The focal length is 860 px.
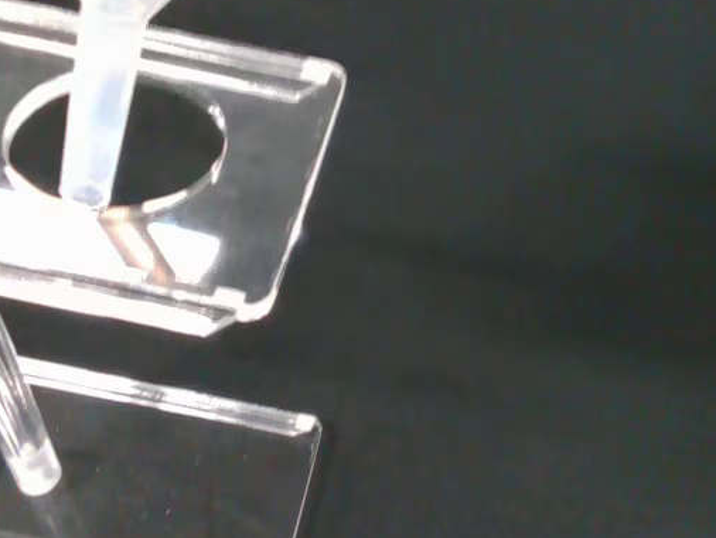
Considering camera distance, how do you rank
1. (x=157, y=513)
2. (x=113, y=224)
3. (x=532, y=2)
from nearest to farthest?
(x=113, y=224), (x=157, y=513), (x=532, y=2)

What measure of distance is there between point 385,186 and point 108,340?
0.162 metres

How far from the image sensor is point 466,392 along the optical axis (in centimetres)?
37.3

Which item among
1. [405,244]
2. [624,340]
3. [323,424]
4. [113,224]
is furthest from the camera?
[405,244]

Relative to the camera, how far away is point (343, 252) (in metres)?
0.419

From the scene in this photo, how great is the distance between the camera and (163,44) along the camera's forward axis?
0.206 meters

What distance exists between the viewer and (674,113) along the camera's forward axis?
509mm

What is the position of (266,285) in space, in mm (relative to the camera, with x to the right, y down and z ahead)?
(-17, 3, 163)

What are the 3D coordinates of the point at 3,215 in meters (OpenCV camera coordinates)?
(-0.070, -0.010, 0.172)

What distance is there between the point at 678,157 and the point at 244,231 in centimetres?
37.6

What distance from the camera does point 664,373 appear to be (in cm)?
38.9

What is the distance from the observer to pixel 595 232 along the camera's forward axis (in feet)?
1.449

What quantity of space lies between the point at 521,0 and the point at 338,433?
346mm

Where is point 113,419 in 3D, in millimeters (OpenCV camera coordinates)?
(-98, 61, 348)

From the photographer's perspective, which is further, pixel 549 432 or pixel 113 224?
pixel 549 432

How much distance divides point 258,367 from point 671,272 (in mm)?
209

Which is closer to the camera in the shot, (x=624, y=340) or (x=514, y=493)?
(x=514, y=493)

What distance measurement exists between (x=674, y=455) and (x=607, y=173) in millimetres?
170

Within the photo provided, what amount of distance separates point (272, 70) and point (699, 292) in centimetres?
29.2

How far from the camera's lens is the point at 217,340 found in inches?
14.96

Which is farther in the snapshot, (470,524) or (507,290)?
(507,290)

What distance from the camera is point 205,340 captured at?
1.245ft

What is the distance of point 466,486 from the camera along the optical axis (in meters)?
0.345
